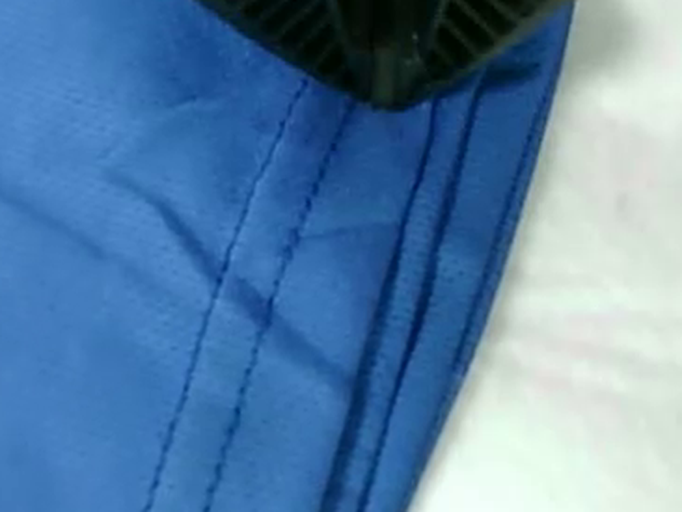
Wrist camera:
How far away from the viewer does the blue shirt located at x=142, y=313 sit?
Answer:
It's roughly 11.2 centimetres from the lens.
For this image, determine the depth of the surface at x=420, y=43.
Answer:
I'd say 10.8 centimetres.
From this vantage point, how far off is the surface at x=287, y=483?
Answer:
It's about 10.6 centimetres away.
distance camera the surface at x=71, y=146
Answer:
About 11.8 centimetres from the camera.
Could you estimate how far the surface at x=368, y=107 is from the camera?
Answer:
The surface at x=368, y=107 sits about 11.8 centimetres away.
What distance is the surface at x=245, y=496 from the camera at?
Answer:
Maybe 10.6 centimetres.
